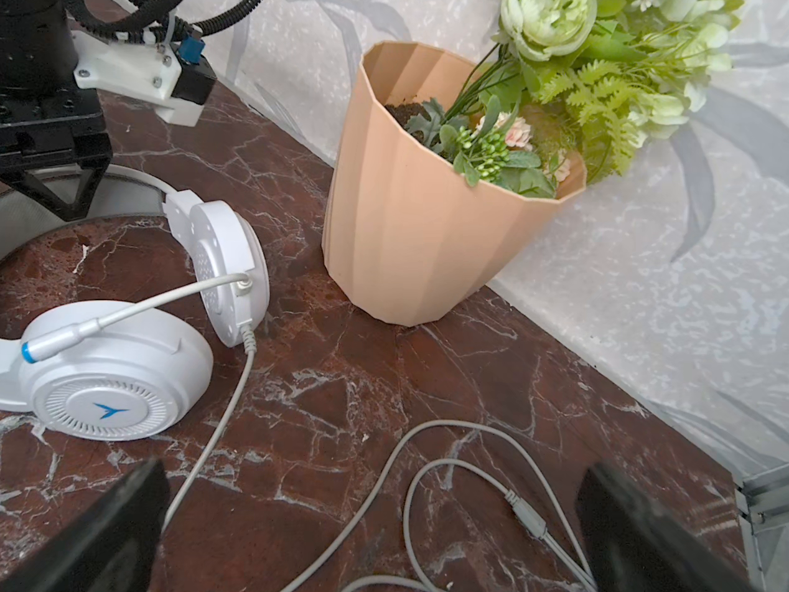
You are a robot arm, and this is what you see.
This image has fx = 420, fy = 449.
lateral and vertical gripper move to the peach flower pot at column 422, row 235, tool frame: right by 4.3 centimetres, down by 4.7 centimetres
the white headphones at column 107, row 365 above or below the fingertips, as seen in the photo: above
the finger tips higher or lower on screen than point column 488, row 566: higher
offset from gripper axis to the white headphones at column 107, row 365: left by 12.6 centimetres, down by 5.7 centimetres
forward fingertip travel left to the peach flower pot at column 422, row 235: 21.1 centimetres
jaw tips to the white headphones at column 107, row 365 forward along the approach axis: 9.8 centimetres
